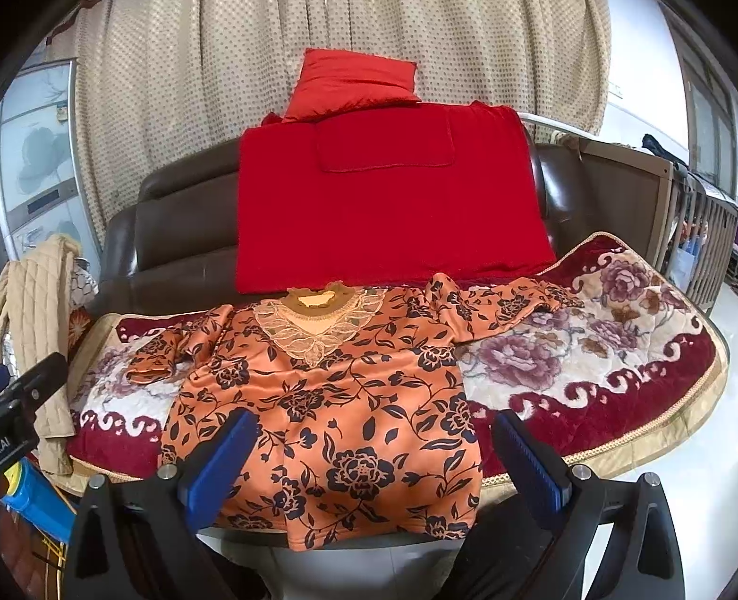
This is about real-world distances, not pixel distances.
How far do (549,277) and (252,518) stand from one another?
2.797 feet

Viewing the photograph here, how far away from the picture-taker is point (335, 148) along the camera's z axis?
73.9 cm

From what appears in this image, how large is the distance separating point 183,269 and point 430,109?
87.3 centimetres

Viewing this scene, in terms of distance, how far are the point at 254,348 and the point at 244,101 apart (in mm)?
932

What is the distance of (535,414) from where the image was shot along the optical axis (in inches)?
12.99

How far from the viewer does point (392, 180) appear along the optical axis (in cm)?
72.9

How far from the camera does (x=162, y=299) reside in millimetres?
725

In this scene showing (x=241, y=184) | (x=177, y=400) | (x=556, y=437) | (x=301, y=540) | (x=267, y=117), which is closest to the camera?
(x=301, y=540)

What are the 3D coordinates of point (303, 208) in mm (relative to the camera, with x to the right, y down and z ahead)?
(-173, -246, 733)

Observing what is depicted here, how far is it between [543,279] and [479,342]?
38.5 centimetres

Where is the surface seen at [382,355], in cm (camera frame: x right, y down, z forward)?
(1.9, 7.9, 40.3)

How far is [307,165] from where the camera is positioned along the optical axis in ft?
2.43

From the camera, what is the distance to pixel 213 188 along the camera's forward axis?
2.453ft

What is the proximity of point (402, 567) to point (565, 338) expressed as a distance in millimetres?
657

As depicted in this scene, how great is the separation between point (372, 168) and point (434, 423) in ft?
2.16

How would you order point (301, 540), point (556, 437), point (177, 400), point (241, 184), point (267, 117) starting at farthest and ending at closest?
point (267, 117)
point (241, 184)
point (177, 400)
point (556, 437)
point (301, 540)

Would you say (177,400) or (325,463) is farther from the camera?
(177,400)

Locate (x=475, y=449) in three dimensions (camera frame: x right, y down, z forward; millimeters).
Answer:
(128, 175, 293)

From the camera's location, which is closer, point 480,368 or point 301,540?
point 301,540

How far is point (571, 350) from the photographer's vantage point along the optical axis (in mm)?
418

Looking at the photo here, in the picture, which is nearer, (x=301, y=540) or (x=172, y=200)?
(x=301, y=540)

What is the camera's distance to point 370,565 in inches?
19.29

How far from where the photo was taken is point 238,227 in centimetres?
72.2
